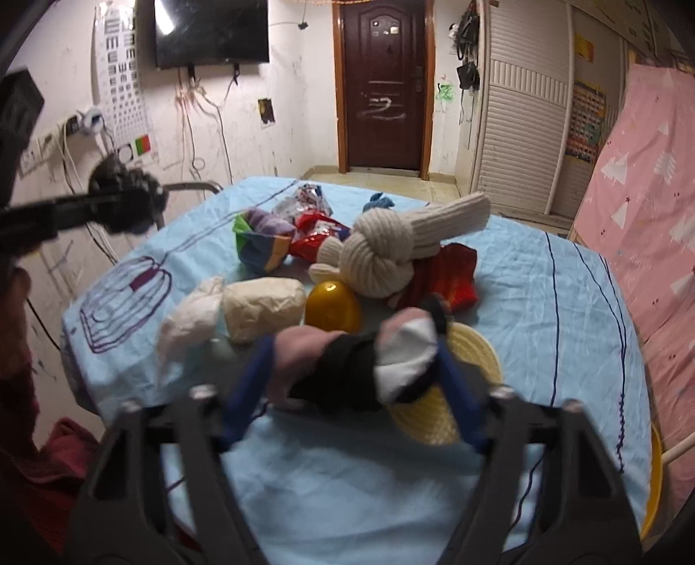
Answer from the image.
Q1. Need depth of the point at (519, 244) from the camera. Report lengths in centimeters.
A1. Approximately 25.5cm.

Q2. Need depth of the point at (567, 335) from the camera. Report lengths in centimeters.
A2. Approximately 16.2cm.

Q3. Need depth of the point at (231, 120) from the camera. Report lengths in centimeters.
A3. Approximately 122.4cm.

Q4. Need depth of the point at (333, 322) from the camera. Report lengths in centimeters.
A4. Approximately 16.5cm.

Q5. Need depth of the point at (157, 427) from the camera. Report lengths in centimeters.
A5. Approximately 5.6cm.

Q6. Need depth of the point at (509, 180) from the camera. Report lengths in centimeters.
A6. Approximately 172.1cm.

